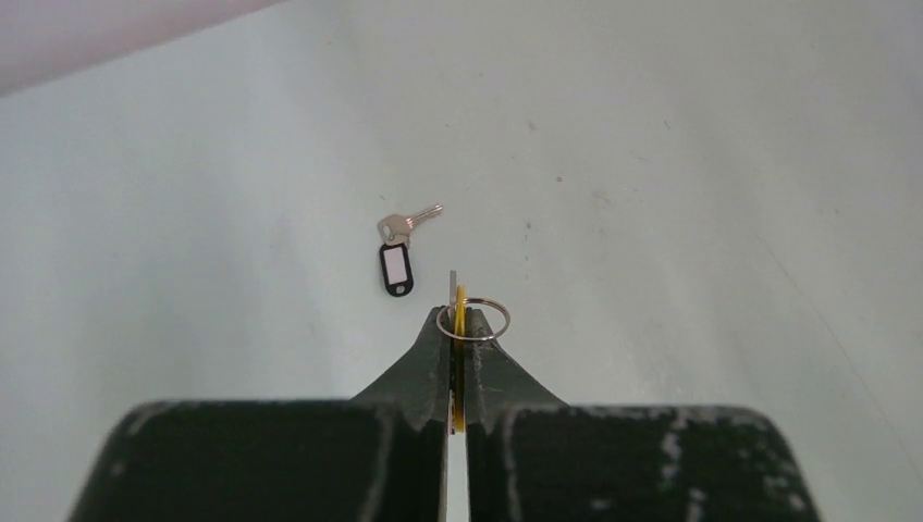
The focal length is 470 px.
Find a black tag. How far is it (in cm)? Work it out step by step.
Position in the image: (392, 255)
Edges: (391, 245), (401, 296)
Span in pixels = √((401 − 391)² + (296 − 245)²) = 52 px
Real span ≈ 4.0 cm
Depth = focal length × real span / span in pixels = 470 × 4.0 / 52 = 36.2 cm
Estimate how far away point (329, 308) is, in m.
0.364
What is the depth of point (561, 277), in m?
0.368
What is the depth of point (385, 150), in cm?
39.0
